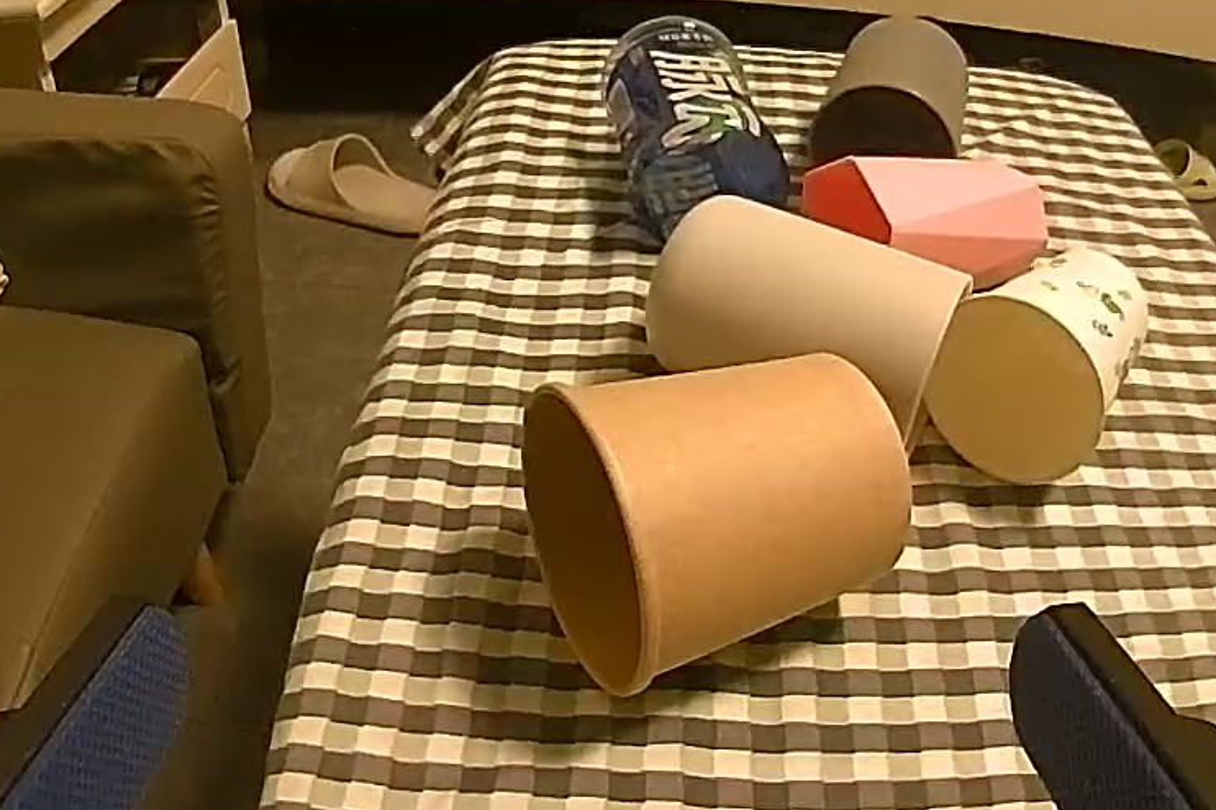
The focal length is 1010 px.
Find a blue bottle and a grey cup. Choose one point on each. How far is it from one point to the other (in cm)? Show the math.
Blue bottle: at (690, 135), depth ≈ 39.8 cm
Grey cup: at (885, 94), depth ≈ 42.7 cm
Offset in the image plane ≈ 9.4 cm
Depth offset = 42.7 − 39.8 = 2.9 cm
Total distance = √(offset in the image plane² + depth offset²) = √(9.4² + 2.9²) = 9.8 cm
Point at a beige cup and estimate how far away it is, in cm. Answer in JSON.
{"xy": [797, 307], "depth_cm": 32.2}
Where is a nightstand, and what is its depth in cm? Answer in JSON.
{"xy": [28, 5], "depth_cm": 80.7}
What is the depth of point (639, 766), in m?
0.260
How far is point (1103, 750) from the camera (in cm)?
8.5
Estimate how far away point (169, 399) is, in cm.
68.4
